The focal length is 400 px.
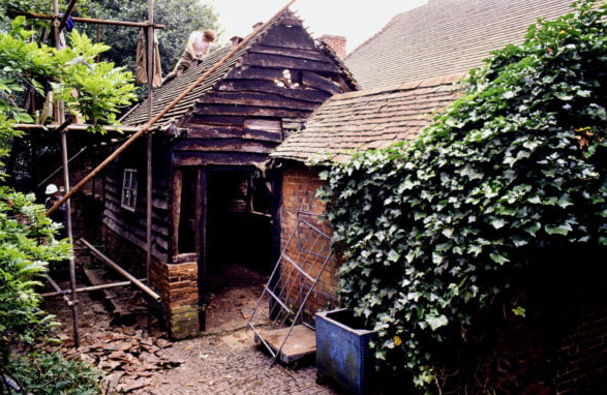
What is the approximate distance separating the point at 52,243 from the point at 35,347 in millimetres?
3612

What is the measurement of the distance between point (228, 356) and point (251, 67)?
5.30 metres

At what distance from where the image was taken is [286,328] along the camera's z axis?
6596mm

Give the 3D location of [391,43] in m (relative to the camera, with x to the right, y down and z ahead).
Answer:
(3.48, -6.08, 15.73)

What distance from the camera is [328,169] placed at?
592cm

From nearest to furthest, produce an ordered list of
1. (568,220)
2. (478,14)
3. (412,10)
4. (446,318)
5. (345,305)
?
(568,220)
(446,318)
(345,305)
(478,14)
(412,10)

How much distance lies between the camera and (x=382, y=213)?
16.2 feet

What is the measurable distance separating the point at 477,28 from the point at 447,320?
10913 mm

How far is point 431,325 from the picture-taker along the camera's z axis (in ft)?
12.5

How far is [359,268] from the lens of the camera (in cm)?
527

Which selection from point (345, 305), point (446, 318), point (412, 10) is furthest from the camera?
point (412, 10)

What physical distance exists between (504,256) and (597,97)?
1.70m

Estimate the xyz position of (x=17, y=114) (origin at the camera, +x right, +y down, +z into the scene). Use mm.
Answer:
(-2047, -595, 2862)

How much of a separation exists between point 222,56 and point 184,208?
4.04 meters

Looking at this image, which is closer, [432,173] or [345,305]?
[432,173]

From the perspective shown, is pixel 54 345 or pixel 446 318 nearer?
pixel 446 318

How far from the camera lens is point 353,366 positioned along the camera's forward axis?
469 centimetres

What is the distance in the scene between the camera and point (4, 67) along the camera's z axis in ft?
9.30

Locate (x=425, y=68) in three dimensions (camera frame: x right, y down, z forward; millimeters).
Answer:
(3529, -3725, 11497)

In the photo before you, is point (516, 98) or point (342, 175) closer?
point (516, 98)

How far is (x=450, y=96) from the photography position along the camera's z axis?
550 centimetres

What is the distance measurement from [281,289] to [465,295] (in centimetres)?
423

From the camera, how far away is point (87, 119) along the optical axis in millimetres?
3801
